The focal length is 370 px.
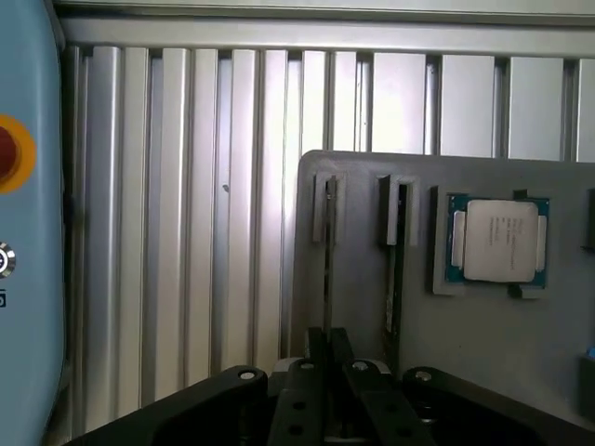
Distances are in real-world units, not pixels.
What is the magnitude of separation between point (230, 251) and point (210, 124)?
75 millimetres

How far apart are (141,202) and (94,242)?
36mm

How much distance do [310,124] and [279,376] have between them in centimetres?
14.6

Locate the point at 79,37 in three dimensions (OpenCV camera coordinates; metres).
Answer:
(-0.126, -0.110, 0.209)

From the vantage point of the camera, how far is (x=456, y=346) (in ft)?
0.656

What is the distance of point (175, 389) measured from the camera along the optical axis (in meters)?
0.211

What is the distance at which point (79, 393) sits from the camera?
0.692ft

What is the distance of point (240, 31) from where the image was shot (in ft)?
0.688

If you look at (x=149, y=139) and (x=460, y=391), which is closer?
(x=460, y=391)

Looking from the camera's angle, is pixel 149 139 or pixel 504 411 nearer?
pixel 504 411

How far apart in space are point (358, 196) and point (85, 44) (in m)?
0.181

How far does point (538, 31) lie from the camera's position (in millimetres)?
210

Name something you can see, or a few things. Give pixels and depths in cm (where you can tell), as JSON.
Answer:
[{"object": "ribbed aluminium table", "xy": [186, 233], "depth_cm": 21.3}, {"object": "grey holder tray", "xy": [363, 307], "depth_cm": 20.0}, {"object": "ram", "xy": [327, 250]}, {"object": "red button", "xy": [14, 153], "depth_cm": 16.4}, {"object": "square silver processor", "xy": [497, 241], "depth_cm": 18.7}]

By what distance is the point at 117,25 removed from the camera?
21.0 centimetres

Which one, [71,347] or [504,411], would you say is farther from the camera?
[71,347]

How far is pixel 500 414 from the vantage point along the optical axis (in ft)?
0.268

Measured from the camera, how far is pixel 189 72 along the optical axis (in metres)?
0.212

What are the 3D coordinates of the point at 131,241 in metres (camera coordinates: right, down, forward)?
(-0.096, 0.008, 0.212)
